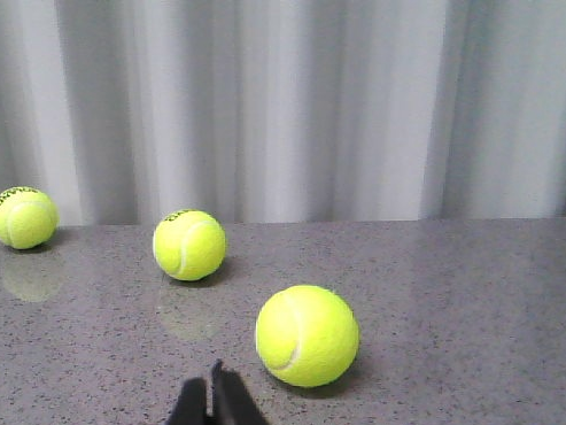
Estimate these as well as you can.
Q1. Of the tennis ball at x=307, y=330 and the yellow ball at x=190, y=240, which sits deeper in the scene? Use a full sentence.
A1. Between the tennis ball at x=307, y=330 and the yellow ball at x=190, y=240, the greater distance from the camera belongs to the yellow ball.

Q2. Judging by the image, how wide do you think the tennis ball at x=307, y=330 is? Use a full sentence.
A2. The tennis ball at x=307, y=330 measures 66 mm across.

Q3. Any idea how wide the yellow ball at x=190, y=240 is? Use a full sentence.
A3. A gripper closing on the yellow ball at x=190, y=240 needs an opening of about 67 mm.

